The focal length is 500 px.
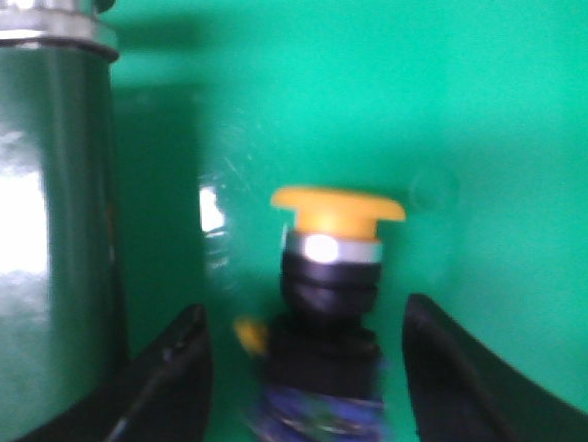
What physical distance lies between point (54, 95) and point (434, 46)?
0.399ft

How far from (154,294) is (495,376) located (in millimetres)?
115

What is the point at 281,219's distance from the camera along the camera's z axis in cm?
16.6

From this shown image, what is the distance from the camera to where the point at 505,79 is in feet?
0.56

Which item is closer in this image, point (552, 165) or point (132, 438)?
point (132, 438)

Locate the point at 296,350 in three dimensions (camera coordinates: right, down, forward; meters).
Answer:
(0.001, 0.035, 0.138)

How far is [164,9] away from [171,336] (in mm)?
114

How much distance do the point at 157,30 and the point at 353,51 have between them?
0.07 metres

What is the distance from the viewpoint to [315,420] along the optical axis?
13.6 centimetres

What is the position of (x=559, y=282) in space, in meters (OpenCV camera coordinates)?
(0.090, 0.021, 0.171)

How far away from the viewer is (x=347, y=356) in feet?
0.45

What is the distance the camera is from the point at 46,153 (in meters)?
0.10

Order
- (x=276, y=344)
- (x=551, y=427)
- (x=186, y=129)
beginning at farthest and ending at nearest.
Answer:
(x=186, y=129) > (x=276, y=344) > (x=551, y=427)

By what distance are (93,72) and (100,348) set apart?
5.7cm

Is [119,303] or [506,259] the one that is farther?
[506,259]

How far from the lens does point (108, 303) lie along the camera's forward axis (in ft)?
0.35

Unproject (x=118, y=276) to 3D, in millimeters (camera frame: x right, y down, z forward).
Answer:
(-38, 12, 112)

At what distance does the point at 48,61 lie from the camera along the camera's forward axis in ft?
0.32

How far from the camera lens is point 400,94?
0.17 m

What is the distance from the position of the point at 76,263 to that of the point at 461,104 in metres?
0.13

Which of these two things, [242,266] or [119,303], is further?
[242,266]

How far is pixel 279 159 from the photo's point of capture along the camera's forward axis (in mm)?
166

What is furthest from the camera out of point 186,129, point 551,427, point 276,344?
point 186,129
